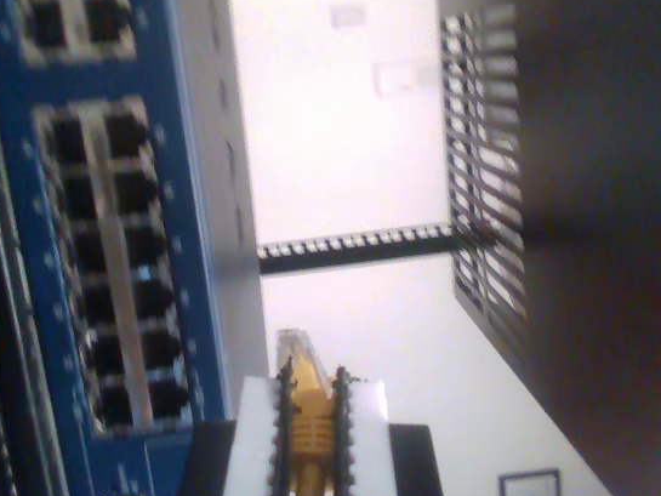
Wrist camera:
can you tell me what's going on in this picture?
a gripper is holding a network cable that ends in a plug. there's also a panel with rows of ports, and a dark slatted structure with a pale surface behind it. the picture is a bit blurry.
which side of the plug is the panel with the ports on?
the left side
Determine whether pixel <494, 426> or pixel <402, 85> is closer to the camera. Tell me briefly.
Pretty sure it's pixel <402, 85>.
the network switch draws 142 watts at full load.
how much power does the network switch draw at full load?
142 watts
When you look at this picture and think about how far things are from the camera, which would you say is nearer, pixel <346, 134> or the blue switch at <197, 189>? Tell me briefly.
The nearer one is the blue switch at <197, 189>.
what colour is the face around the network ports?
it's blue.
